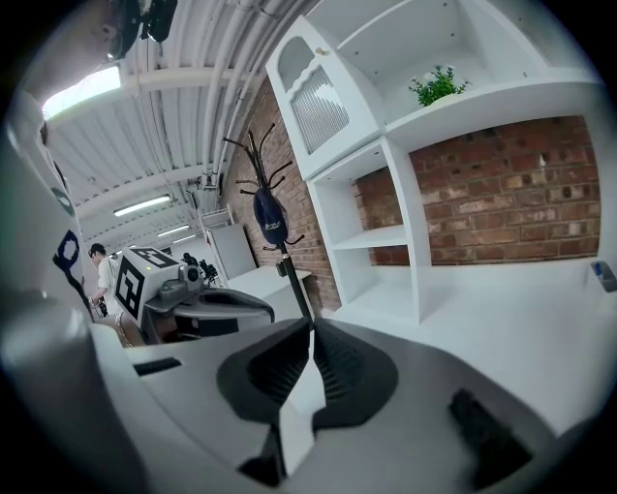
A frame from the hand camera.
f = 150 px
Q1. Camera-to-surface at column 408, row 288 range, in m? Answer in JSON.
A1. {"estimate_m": 0.49}

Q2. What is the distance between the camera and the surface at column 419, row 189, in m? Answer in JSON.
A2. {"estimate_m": 0.46}

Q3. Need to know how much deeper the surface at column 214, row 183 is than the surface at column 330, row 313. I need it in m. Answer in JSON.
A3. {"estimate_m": 1.37}

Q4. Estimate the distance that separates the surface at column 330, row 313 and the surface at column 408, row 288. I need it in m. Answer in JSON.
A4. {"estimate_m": 0.86}

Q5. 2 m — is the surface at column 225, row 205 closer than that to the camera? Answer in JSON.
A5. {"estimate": false}

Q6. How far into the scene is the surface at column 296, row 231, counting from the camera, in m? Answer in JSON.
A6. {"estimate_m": 1.22}

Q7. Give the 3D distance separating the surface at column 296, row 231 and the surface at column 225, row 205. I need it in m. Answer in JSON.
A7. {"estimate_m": 3.07}

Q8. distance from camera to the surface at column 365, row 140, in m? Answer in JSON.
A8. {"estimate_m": 0.29}

